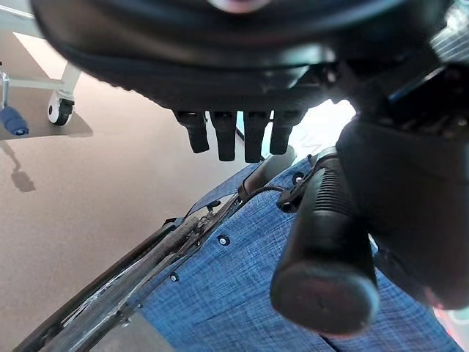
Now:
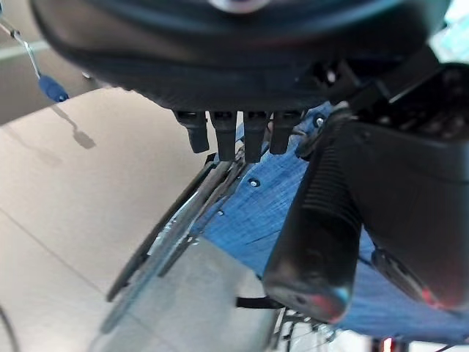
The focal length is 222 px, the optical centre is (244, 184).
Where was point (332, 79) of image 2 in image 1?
on the gripper
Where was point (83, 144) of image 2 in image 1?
[20, 186]
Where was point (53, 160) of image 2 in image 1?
out of view
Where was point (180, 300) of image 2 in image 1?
out of view
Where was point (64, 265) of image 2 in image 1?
out of view
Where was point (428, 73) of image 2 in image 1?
on the gripper
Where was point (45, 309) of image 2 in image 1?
out of view
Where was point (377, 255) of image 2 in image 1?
on the gripper
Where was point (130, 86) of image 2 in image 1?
on the gripper
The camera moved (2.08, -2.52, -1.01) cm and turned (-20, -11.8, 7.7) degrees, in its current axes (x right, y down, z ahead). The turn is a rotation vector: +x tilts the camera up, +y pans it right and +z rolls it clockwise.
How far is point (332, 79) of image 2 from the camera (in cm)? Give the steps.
Same point in image 1: it moves with the camera, so can't triangulate
Depth ≈ 5.7 cm
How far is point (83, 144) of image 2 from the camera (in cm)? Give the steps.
Same point in image 1: (20, 186)
Lens distortion: small
With the camera's turn undone = (20, 186) rotated by (20, 11.8, -7.7) degrees = (89, 136)
Disparity in y = 136 - 144 = -8 px, too small to triangulate
Depth ≈ 73.3 cm
